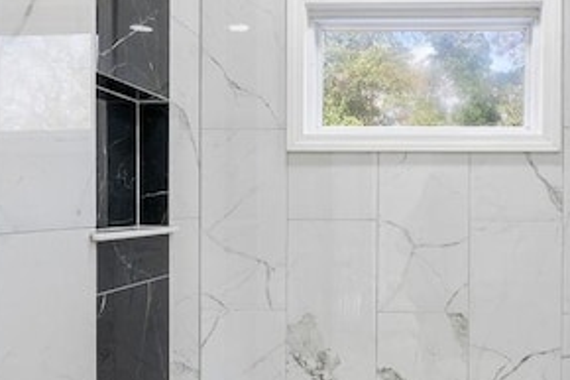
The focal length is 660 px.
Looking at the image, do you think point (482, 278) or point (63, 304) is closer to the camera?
point (63, 304)

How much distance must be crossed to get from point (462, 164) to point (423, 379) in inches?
28.1

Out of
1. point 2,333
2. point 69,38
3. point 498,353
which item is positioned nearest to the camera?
point 2,333

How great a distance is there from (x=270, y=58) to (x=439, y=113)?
59 cm

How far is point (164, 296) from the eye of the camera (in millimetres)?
2008

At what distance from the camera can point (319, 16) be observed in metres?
2.30

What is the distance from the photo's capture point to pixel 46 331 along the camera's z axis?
1.37m

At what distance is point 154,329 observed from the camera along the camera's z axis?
194 centimetres

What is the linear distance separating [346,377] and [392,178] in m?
0.67

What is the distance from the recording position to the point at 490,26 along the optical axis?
2201mm

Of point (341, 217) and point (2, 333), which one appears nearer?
point (2, 333)

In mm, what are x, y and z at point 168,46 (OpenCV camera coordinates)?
(-324, -415, 2046)

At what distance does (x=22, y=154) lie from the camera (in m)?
1.32

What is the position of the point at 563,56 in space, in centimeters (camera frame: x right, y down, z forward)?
(89, -43, 201)

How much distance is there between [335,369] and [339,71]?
102cm

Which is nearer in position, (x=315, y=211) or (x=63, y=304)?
(x=63, y=304)

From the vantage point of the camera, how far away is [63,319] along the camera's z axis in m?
1.44

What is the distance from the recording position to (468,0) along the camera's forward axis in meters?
2.11

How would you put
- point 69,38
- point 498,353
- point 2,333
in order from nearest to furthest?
point 2,333 < point 69,38 < point 498,353

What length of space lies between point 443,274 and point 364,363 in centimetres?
39

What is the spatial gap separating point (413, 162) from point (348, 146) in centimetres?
22

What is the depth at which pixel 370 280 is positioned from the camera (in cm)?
215

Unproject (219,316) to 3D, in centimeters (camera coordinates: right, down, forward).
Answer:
(-20, 42, 225)
